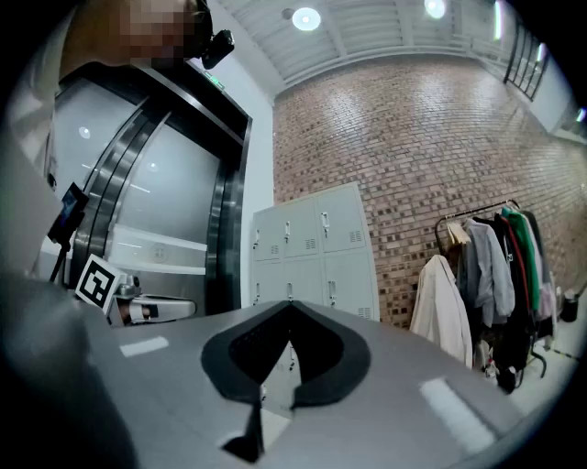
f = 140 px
Input: Is distance camera to the surface at x=221, y=349 smaller than 20 mm?
Options: Yes | No
Output: No
